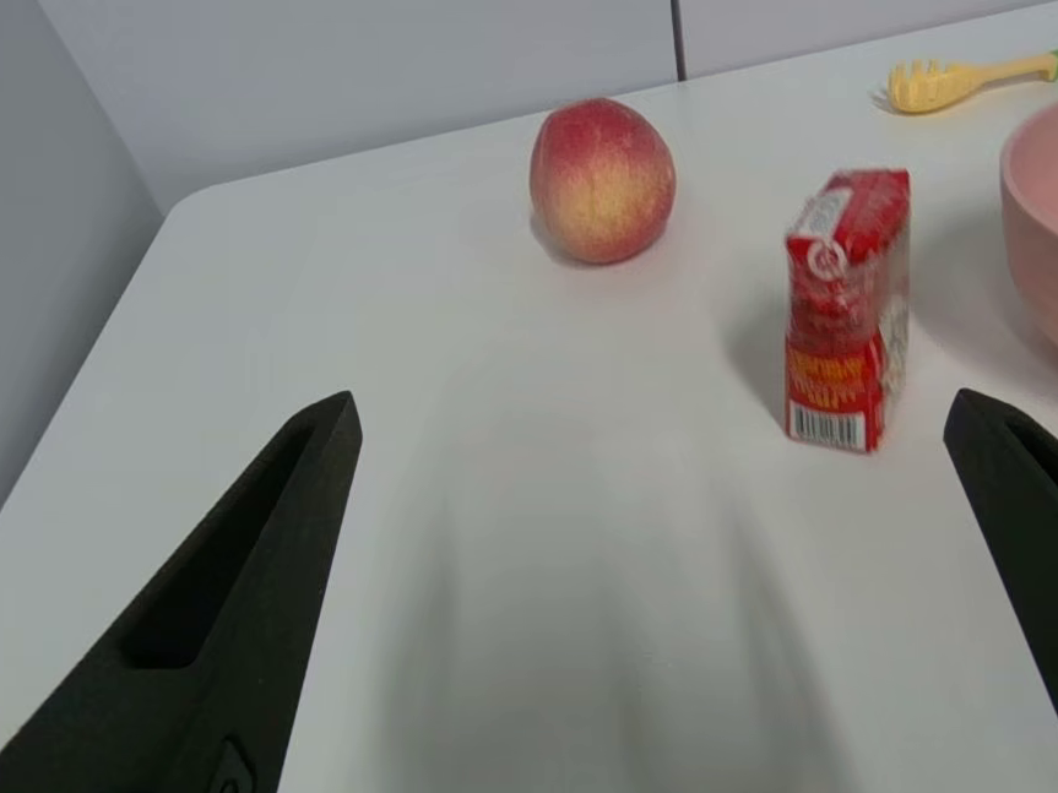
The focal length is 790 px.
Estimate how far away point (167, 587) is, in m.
0.08
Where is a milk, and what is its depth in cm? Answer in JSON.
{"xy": [845, 310], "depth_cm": 24.9}
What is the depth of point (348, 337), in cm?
39.7
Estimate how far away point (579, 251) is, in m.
0.39
